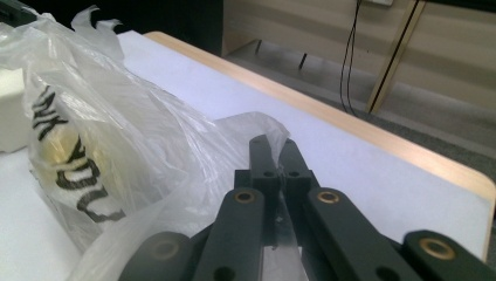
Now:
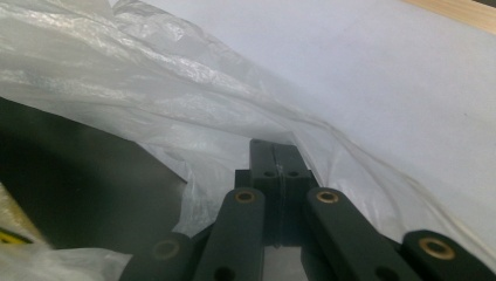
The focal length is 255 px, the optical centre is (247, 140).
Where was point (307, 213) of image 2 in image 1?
on the gripper
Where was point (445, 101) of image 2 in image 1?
[321, 165]
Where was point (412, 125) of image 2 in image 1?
hidden
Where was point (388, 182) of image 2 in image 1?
hidden
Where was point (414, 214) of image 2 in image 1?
hidden
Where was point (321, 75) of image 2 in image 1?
hidden
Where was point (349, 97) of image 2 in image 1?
hidden
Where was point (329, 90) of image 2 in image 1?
hidden
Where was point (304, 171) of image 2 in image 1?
on the gripper
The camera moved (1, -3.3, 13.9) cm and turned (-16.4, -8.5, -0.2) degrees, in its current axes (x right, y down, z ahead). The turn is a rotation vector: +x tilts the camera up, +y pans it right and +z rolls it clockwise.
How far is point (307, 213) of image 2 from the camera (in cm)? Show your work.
In image 1: it moves with the camera, so can't triangulate
Depth by eye ≈ 7.0 cm
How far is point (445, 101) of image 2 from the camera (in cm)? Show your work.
In image 1: (321, 165)
Lens distortion: small
Corrected for the turn = (321, 165) rotated by (16.4, 8.5, 0.2) degrees = (366, 91)
Disparity in x = 366 - 445 = -79 px
Pixels from centre = 366 - 247 = 119 px
Depth = (focal length * move right - pixels from centre * move ahead) / disparity = (255 * 1 - 119 * 13.9) / (-79) = (255 - 1654.1) / (-79) = -1399.1 / (-79) = 17.7 cm
